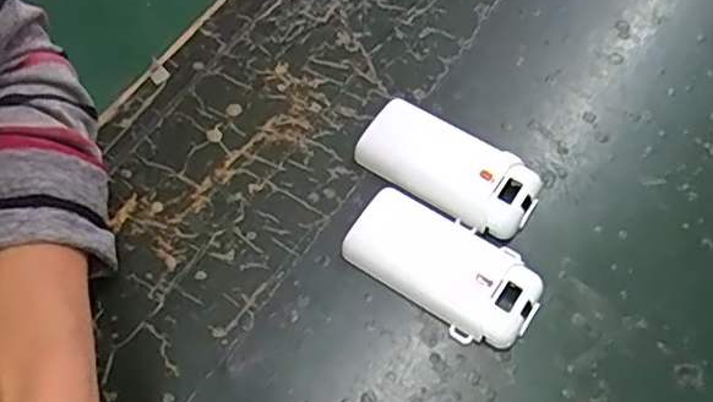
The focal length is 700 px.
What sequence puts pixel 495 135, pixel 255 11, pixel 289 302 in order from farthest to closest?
pixel 255 11
pixel 495 135
pixel 289 302

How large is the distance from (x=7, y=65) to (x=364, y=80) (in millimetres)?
181

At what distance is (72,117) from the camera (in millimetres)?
331

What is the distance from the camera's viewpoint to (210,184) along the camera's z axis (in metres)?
0.36

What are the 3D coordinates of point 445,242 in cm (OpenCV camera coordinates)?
(4.3, 2.0, 34.0)

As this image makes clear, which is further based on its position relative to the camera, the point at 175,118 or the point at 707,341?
the point at 175,118

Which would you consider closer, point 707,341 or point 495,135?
point 707,341

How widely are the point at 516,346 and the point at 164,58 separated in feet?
0.83

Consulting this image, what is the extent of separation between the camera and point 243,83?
1.302 ft

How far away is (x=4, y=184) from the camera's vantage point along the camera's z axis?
0.29 metres

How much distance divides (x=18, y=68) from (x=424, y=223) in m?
0.20

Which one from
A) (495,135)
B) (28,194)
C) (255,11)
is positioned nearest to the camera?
(28,194)

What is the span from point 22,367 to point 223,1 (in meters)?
0.26

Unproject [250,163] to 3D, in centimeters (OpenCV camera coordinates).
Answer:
(-5.6, -2.0, 37.1)

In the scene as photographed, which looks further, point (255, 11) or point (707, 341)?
point (255, 11)

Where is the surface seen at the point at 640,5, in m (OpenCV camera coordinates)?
(0.173, -0.119, 0.423)

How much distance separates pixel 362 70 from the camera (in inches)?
15.72

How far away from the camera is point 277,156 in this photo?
1.225ft

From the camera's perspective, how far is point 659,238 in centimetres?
35.1

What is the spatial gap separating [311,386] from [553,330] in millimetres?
116

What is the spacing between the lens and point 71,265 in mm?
293

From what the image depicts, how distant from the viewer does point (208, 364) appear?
12.56 inches
